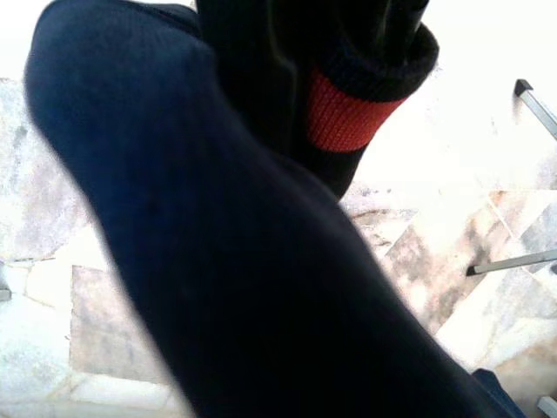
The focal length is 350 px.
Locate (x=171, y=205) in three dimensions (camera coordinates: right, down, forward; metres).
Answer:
(-0.026, -0.002, 0.081)

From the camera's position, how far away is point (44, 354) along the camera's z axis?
69.9 cm

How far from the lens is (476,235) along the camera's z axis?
2.959 feet

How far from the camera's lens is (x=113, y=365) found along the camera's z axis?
2.448 feet

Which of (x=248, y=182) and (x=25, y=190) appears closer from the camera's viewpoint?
(x=248, y=182)

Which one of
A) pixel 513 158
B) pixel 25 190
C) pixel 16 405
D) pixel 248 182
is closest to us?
pixel 248 182

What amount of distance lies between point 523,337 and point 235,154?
51.39 inches

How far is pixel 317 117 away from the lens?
0.072 m

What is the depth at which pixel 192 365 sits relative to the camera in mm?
79

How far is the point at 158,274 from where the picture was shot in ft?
0.264

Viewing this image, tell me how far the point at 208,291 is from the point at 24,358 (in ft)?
2.755

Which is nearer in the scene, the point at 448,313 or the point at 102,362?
the point at 102,362

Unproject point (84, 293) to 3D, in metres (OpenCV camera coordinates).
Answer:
(-0.391, 0.159, 0.681)

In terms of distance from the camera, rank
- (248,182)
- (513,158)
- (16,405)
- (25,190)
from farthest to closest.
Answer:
(513,158) → (16,405) → (25,190) → (248,182)

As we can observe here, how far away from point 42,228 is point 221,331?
0.692 metres

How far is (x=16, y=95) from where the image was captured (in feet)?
1.817

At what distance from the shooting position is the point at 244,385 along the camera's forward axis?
7.5cm

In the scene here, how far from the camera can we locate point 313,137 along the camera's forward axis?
7.8cm

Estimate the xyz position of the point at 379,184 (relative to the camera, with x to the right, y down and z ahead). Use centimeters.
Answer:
(22.1, -6.5, 78.3)

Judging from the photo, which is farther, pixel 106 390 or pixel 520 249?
pixel 520 249

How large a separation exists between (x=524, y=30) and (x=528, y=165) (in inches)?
12.55

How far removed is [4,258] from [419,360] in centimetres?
76.5

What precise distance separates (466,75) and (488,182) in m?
0.273
